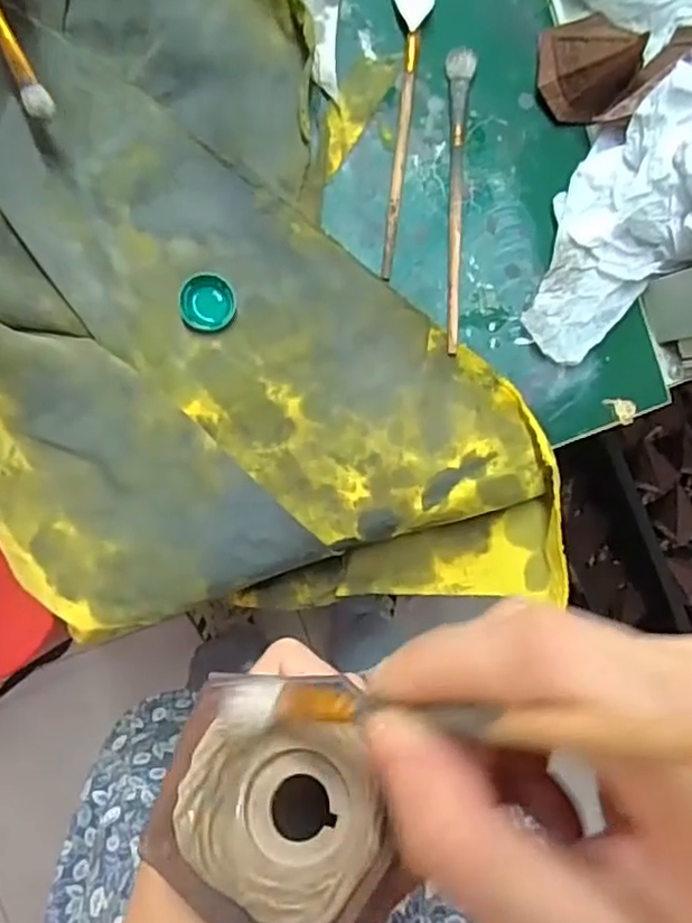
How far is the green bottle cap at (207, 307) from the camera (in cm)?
42.6
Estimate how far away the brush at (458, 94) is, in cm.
44.8
